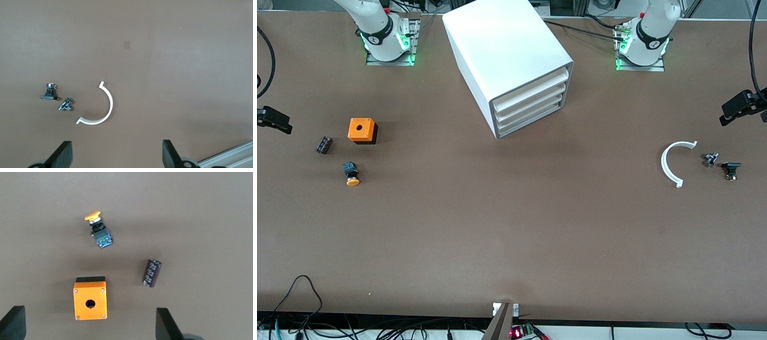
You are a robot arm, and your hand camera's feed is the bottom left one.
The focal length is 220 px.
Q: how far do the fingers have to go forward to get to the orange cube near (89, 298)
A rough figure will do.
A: 0.32 m
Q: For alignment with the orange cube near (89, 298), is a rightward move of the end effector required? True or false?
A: false
